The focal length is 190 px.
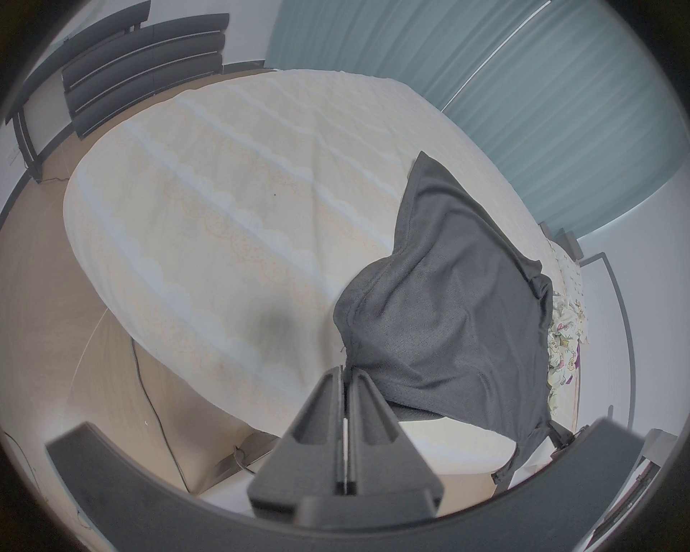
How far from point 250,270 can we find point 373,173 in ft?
0.63

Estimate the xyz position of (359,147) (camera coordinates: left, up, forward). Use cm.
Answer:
(-2.3, 18.4, 23.5)

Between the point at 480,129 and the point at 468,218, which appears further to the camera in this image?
the point at 480,129

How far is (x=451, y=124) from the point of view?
0.74 m

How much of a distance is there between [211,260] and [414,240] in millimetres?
191

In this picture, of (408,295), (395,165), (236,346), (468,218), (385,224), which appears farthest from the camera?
(468,218)

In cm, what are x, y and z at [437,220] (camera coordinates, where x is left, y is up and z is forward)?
(-12.4, 7.4, 22.5)

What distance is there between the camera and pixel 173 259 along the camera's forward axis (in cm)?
10.0

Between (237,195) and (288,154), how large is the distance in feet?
0.26

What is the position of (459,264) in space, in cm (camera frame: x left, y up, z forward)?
(-14.8, 1.5, 21.6)

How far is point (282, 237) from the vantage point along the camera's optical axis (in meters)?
0.14

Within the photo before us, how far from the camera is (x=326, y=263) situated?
148mm

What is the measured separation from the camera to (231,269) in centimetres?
11.6

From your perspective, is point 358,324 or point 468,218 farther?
point 468,218

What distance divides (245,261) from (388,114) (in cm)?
47.9

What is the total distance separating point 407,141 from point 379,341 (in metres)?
0.39

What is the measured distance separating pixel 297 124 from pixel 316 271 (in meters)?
0.21

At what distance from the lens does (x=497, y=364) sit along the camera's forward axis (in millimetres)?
181

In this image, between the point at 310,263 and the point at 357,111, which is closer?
the point at 310,263

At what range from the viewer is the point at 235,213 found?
12.9 cm

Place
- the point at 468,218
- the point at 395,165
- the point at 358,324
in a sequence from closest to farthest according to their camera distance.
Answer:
the point at 358,324 → the point at 395,165 → the point at 468,218

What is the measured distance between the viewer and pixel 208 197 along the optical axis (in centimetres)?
12.3

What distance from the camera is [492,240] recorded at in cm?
30.7
